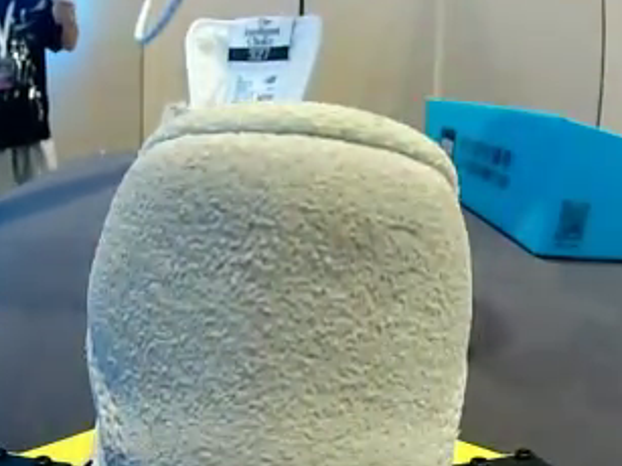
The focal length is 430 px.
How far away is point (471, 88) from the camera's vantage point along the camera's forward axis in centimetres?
174.2

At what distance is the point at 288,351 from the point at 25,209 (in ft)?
1.610

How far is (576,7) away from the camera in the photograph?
1.495m

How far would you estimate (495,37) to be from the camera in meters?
1.647

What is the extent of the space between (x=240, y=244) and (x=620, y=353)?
11.27 inches

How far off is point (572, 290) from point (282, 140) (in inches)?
13.72

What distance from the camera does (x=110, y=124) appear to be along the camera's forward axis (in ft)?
5.808

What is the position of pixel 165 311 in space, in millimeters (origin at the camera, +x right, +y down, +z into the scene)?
(-22, 11, 60)

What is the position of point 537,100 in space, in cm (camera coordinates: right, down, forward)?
(104.2, -62.0, 169.0)

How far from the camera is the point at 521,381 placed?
0.197 m

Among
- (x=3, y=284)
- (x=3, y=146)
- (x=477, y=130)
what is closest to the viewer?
(x=3, y=284)

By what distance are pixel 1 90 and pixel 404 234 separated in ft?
4.991

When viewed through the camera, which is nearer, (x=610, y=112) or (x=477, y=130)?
(x=477, y=130)

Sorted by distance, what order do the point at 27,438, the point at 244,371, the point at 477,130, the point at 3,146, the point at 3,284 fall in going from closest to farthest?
1. the point at 244,371
2. the point at 27,438
3. the point at 3,284
4. the point at 477,130
5. the point at 3,146

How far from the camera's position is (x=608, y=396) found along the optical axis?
183mm

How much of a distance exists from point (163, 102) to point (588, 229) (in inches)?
69.94

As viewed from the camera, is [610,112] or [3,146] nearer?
[3,146]

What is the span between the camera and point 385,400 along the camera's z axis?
0.061 m

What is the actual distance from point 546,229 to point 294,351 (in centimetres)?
40.6

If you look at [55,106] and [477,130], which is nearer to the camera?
[477,130]

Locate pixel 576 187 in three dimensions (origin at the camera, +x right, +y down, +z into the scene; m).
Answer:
(0.269, -0.052, 0.370)

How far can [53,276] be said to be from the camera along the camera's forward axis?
0.869 ft

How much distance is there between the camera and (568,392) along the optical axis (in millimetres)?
188
